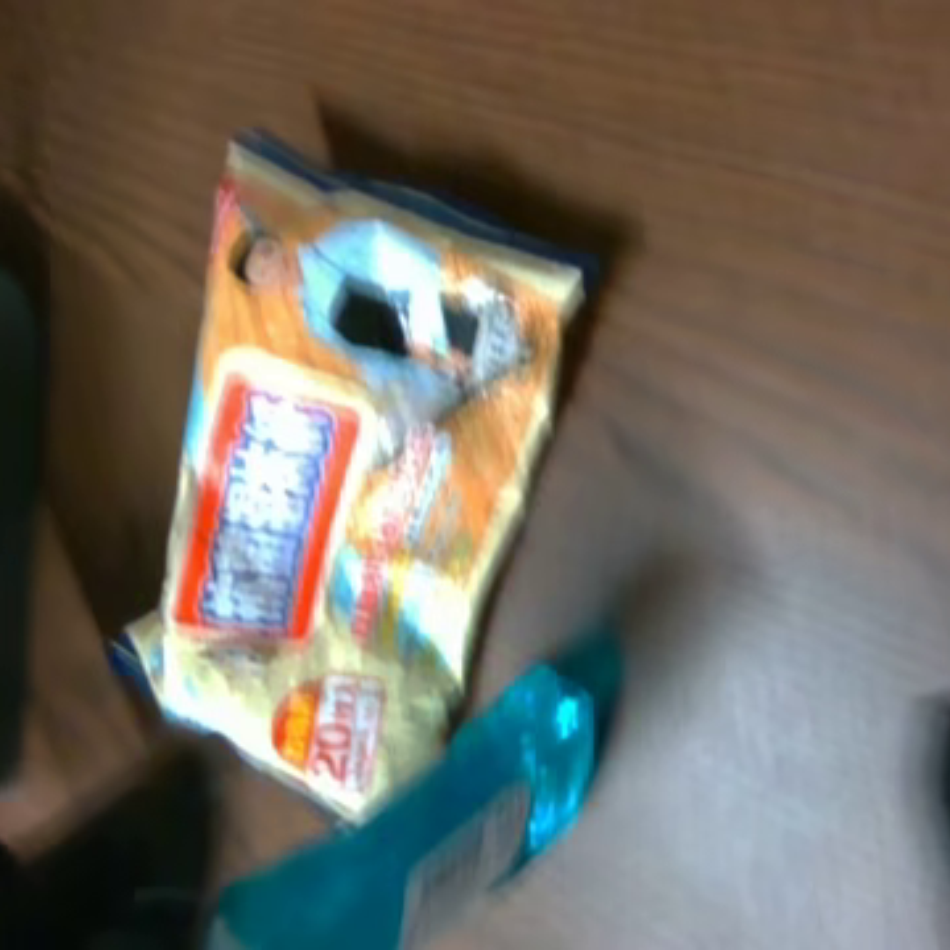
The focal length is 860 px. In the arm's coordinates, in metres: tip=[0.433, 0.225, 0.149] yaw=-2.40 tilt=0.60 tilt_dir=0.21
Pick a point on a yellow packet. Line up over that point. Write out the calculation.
Yellow packet: at (389, 307)
Spot straight below the gripper: (849, 534)
Gap right in the image ~ -0.122 m
Gap up in the image ~ 0.060 m
Image right, in the arm's axes = (cos(yaw), sin(yaw)) = (cos(-2.40), sin(-2.40)) = (-0.737, -0.675)
Image up, in the arm's axes = (-sin(yaw), cos(yaw)) = (0.675, -0.737)
Move = gap right * image right + gap up * image up = -0.122 * (-0.737, -0.675) + 0.060 * (0.675, -0.737) = (0.130, 0.038) m
Goal = tip + move = (0.433, 0.225) + (0.130, 0.038) = (0.563, 0.263) m
Length of the move = sqrt(0.130**2 + 0.038**2) = 0.135 m
Lined up before moving (within 0.02 m)? 0.135 >= 0.02, so no
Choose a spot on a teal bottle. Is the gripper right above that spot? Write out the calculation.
Teal bottle: at (378, 885)
Spot straight below the gripper: (849, 534)
Gap right in the image ~ -0.080 m
Gap up in the image ~ -0.074 m
Image right, in the arm's axes = (cos(yaw), sin(yaw)) = (cos(-2.40), sin(-2.40)) = (-0.737, -0.675)
Image up, in the arm's axes = (-sin(yaw), cos(yaw)) = (0.675, -0.737)
Move = gap right * image right + gap up * image up = -0.080 * (-0.737, -0.675) + (-0.074) * (0.675, -0.737) = (0.009, 0.109) m
Goal = tip + move = (0.433, 0.225) + (0.009, 0.109) = (0.442, 0.334) m
Length of the move = sqrt(0.009**2 + 0.109**2) = 0.109 m
Lined up (within 0.02 m)? 0.109 >= 0.02, so no
